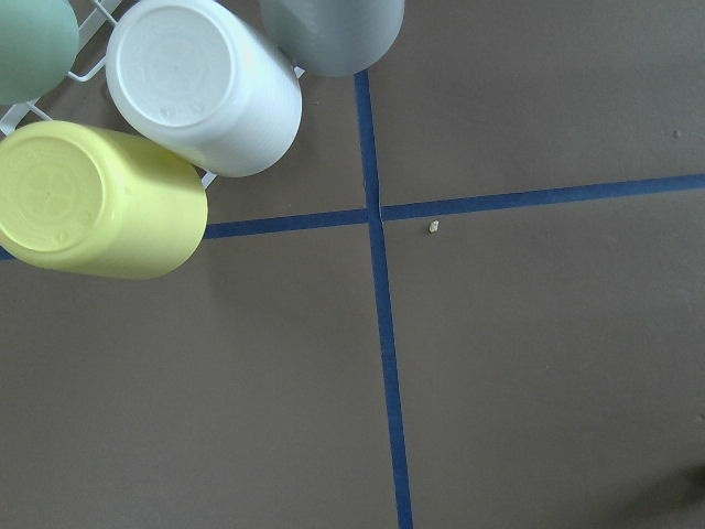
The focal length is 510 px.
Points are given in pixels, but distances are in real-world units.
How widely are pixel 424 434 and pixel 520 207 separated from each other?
16.6cm

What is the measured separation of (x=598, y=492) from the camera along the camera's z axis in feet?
1.135

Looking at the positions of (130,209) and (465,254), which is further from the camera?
(465,254)

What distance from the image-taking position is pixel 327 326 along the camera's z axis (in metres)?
0.347

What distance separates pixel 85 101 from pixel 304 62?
178mm

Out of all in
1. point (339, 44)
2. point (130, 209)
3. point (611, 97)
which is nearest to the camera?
point (130, 209)

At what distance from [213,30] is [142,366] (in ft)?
0.798

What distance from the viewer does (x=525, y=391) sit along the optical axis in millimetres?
345

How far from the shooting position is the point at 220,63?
7.51 inches

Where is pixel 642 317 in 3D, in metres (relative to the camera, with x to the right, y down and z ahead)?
(0.194, 0.034, 0.342)

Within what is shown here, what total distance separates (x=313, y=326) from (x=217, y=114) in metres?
0.184

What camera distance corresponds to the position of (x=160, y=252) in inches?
9.16

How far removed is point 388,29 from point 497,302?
187 mm

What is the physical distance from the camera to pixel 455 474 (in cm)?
34.8

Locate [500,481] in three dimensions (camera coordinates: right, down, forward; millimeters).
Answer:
(100, 145, 347)

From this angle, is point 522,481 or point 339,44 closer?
point 339,44

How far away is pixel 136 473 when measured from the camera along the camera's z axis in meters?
0.354

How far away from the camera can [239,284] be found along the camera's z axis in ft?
1.142

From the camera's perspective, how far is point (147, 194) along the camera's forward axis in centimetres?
21.1

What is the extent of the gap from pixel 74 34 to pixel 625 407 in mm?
404

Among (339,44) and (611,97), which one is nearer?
(339,44)

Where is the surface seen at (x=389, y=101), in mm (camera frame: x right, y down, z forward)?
(24, -111, 342)

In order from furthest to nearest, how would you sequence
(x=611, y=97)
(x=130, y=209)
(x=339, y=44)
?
(x=611, y=97) > (x=339, y=44) > (x=130, y=209)
